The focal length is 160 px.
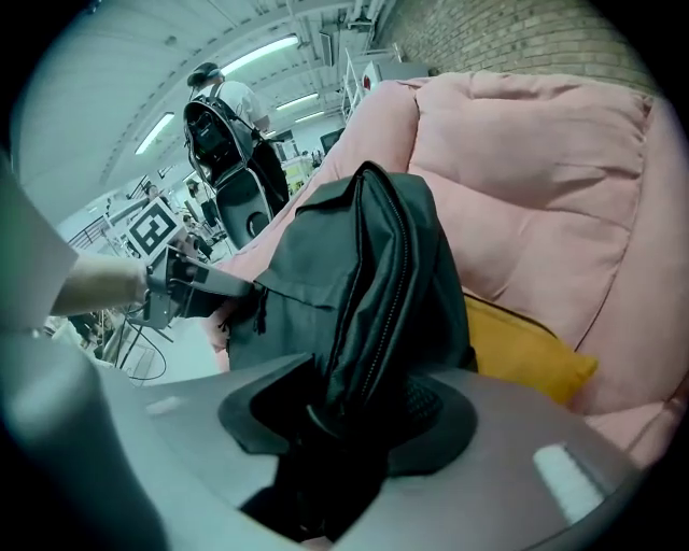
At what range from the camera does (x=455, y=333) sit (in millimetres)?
100

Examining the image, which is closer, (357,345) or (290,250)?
(357,345)

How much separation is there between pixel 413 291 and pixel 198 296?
0.873ft

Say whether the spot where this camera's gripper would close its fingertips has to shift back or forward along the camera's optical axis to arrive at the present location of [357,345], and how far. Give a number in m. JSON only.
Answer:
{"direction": "back", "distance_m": 0.022}

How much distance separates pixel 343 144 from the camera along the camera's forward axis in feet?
0.902

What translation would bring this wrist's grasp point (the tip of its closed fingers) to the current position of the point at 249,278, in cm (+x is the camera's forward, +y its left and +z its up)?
(16.3, 16.4, 4.9)

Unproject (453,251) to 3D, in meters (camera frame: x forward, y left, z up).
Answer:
(0.219, -0.167, 0.038)

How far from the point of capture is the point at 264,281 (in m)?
0.207

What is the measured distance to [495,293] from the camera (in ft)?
0.563

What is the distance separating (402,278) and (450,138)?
25.5cm

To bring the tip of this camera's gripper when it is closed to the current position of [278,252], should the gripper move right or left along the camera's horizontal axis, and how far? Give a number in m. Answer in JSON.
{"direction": "left", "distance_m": 0.079}

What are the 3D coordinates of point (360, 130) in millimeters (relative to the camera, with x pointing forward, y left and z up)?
(258, -32, 288)

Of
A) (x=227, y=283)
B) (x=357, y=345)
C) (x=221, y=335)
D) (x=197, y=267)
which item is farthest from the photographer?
(x=221, y=335)

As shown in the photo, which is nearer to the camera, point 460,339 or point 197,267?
point 460,339

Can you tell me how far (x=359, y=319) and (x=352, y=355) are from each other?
0.021m

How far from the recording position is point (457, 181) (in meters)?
0.203

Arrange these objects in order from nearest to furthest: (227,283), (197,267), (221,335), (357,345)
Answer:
(357,345), (197,267), (227,283), (221,335)

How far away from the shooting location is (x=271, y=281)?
0.193 meters

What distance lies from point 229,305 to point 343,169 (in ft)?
1.044

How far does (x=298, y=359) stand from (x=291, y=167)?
98.92 inches

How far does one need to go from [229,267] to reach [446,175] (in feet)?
1.361

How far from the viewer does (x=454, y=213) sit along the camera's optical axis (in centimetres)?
21.2

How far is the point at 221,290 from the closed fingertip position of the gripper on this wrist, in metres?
0.179

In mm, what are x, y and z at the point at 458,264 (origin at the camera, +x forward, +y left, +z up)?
(216, -172, 18)

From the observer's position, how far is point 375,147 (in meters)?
0.256

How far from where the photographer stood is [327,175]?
0.293 m
